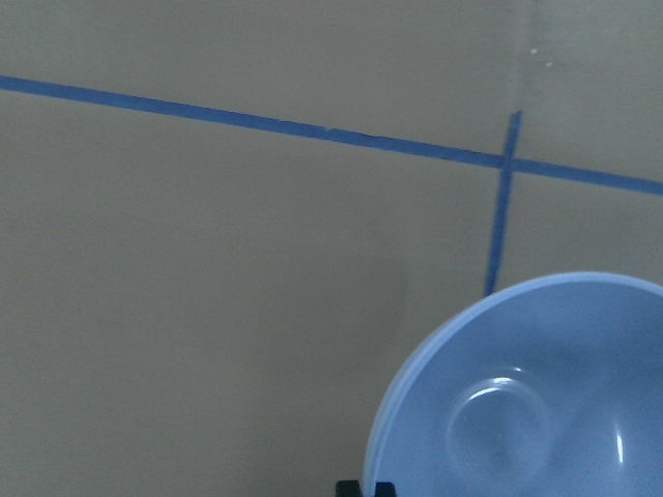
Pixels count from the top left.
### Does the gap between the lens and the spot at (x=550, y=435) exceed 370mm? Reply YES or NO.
NO

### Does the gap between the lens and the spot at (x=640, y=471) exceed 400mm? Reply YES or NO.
NO

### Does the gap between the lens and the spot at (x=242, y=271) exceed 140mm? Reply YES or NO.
YES

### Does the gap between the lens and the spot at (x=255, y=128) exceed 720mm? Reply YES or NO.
NO

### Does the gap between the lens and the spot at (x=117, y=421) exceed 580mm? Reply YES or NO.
NO

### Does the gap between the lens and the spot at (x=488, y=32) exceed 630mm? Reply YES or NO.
NO

